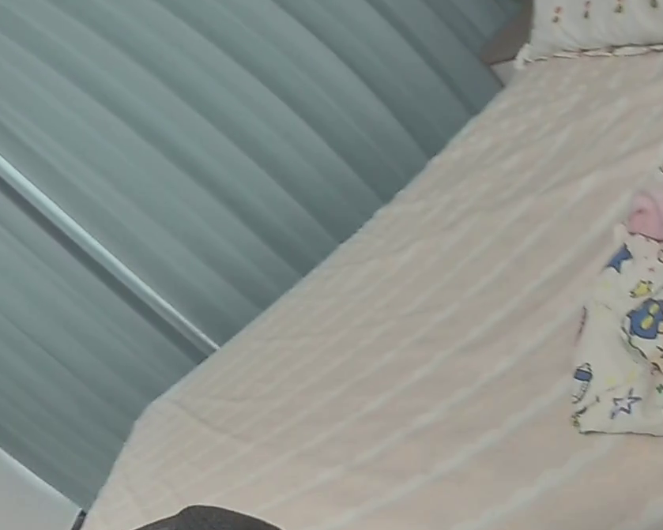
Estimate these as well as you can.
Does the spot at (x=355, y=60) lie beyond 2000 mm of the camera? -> Nope.
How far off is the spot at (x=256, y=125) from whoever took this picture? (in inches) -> The depth is 52.9 in.
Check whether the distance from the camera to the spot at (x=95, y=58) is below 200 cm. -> Yep.
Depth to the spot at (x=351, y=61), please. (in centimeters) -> Close to 131.1 cm.
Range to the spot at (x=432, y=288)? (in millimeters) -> About 684 mm from the camera.
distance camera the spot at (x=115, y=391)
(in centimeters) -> I'd say 164.5 cm.
